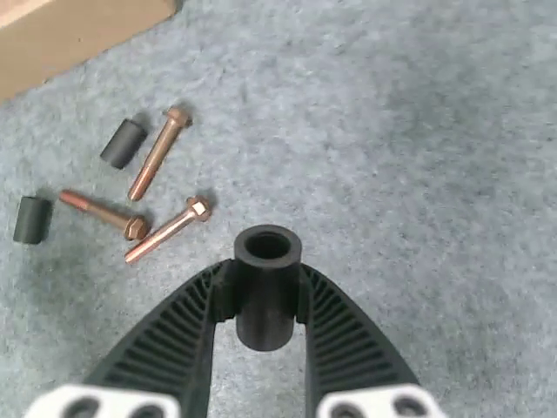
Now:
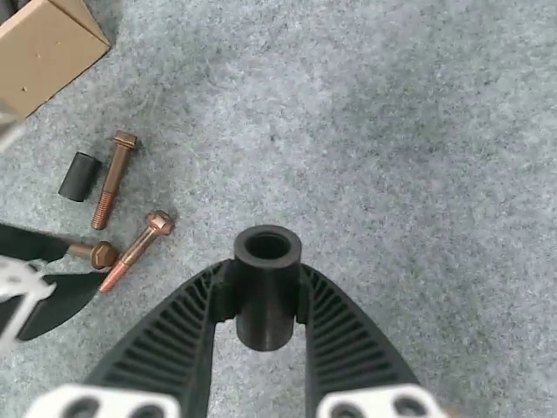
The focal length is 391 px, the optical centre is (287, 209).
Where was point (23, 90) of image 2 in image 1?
[79, 40]
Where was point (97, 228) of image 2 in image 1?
[132, 199]
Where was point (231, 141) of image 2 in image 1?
[284, 140]
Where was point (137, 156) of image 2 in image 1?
[185, 134]
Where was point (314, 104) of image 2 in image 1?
[376, 122]
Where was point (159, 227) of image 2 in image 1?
[198, 213]
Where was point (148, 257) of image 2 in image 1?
[179, 238]
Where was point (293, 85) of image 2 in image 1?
[358, 97]
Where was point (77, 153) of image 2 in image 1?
[126, 120]
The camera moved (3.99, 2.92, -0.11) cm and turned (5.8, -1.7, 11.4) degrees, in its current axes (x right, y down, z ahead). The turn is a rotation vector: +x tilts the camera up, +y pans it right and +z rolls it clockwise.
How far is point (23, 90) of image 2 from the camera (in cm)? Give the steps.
In image 1: (79, 40)
Lens distortion: small
Without the rotation = (79, 40) rotated by (-5.8, 1.7, -11.4) degrees = (76, 128)
Disparity in x = 76 - 23 = 53 px
Pixels from centre = 76 - 287 = -211 px
Depth = (focal length * move right - pixels from centre * move ahead) / disparity = (391 * 3.99 - (-211) * (-0.11)) / 53 = (1560.09 - 23.21) / 53 = 1536.88 / 53 = 29.0 cm
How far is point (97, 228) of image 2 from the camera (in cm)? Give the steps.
In image 1: (132, 199)
Lens distortion: small
Without the rotation = (132, 199) rotated by (-5.8, 1.7, -11.4) degrees = (149, 268)
Disparity in x = 149 - 97 = 52 px
Pixels from centre = 149 - 287 = -138 px
Depth = (focal length * move right - pixels from centre * move ahead) / disparity = (391 * 3.99 - (-138) * (-0.11)) / 52 = (1560.09 - 15.18) / 52 = 1544.91 / 52 = 29.7 cm
